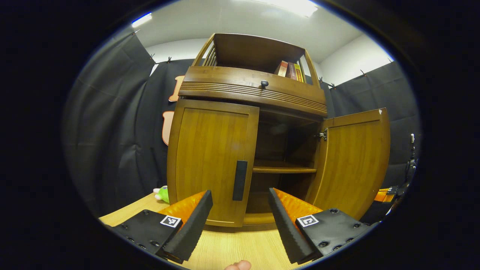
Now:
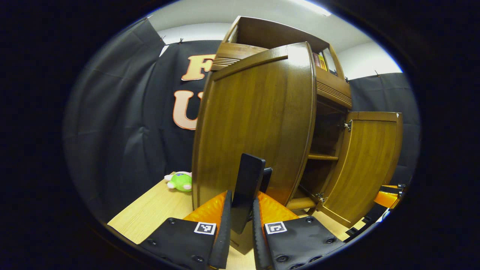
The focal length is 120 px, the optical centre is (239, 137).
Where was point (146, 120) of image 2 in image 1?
[138, 139]
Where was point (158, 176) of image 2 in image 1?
[150, 190]
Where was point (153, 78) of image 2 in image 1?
[144, 99]
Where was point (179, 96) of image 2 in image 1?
[166, 117]
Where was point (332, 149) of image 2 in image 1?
[310, 161]
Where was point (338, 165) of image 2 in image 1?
[316, 177]
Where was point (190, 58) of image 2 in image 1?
[177, 78]
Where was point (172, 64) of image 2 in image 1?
[161, 84]
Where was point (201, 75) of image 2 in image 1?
hidden
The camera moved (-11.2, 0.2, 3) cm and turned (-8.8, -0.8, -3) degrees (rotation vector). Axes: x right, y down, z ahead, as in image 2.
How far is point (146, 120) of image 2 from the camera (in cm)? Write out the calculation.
Match in image 1: (138, 139)
Lens distortion: too large to triangulate
Depth by eye ~ 72.5 cm
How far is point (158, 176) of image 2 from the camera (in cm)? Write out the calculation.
Match in image 1: (150, 190)
Lens distortion: too large to triangulate
Depth by eye ~ 81.3 cm
